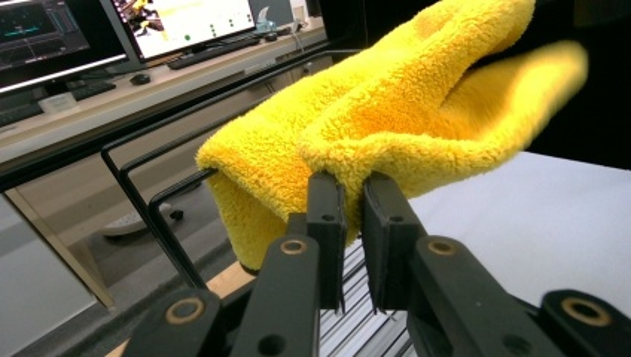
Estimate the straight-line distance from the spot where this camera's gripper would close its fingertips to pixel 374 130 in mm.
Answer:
31

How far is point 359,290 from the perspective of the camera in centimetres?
38.7

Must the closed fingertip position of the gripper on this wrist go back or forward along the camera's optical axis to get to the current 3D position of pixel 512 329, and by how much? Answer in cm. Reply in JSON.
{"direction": "back", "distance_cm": 6.7}

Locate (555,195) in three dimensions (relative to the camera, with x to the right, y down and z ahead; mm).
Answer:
(336, 24, 449)

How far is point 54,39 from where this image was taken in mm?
1303

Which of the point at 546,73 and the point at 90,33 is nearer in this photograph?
the point at 546,73

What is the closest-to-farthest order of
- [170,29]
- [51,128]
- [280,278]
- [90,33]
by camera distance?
[280,278], [51,128], [90,33], [170,29]

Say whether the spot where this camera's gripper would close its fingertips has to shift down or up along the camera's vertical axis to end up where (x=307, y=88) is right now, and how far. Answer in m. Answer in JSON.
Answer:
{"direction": "up", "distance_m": 0.051}

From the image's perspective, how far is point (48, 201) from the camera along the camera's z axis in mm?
1118

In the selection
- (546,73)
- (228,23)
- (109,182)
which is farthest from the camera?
(228,23)

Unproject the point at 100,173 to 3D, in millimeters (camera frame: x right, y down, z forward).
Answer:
(-806, -20, 1199)

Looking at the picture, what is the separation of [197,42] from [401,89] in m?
1.735

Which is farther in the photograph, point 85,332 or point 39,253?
point 85,332

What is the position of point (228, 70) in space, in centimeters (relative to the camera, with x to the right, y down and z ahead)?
(-37.6, -46.4, 138.3)

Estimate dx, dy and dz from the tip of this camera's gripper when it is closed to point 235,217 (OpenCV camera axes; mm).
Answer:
(-45, 10, 31)

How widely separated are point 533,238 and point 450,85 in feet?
1.171

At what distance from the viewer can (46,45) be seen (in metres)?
1.296

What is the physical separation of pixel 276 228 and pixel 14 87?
1.672 meters

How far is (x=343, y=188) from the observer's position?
0.099 meters

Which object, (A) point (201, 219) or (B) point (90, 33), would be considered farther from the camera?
(A) point (201, 219)

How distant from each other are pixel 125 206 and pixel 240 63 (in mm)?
760

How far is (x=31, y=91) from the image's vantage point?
140.3 centimetres

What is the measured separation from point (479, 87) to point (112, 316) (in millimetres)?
1575

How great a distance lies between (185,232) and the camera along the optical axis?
1671 mm

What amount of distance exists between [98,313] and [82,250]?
322 millimetres

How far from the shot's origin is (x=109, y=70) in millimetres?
1479

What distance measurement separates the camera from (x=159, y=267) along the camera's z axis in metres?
1.484
